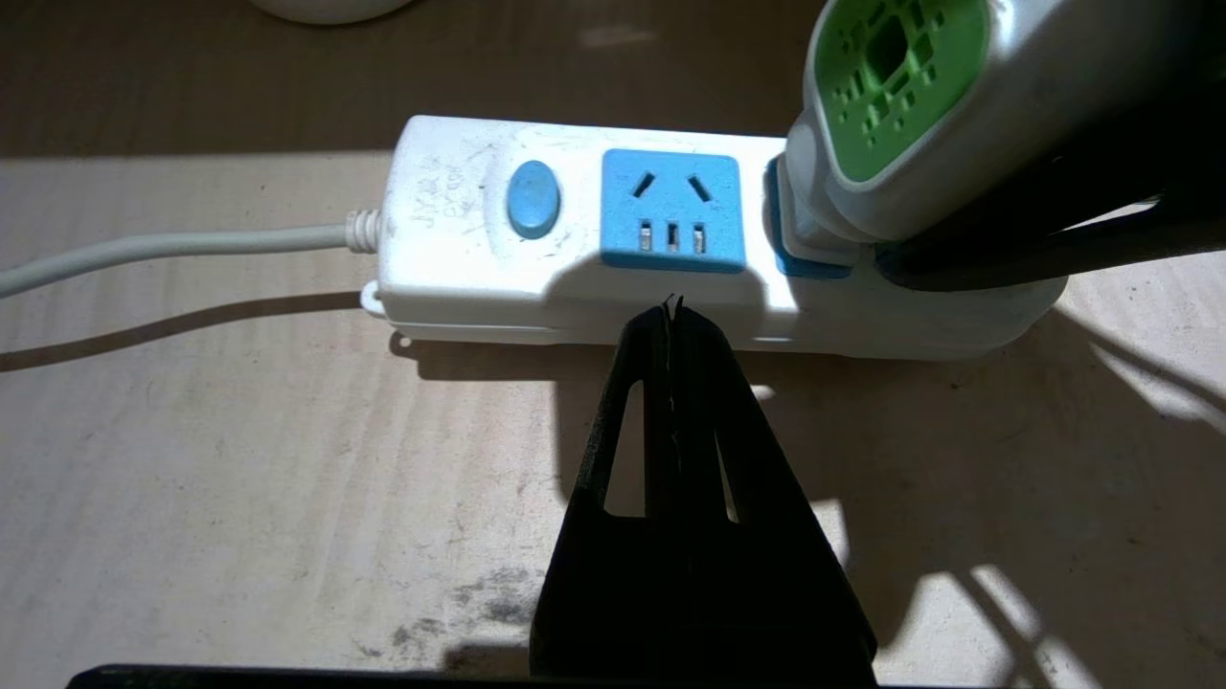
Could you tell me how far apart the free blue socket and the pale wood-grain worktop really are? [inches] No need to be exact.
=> Roughly 5 inches.
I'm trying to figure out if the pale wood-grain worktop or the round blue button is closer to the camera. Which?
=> The round blue button.
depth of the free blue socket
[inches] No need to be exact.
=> Roughly 5 inches.
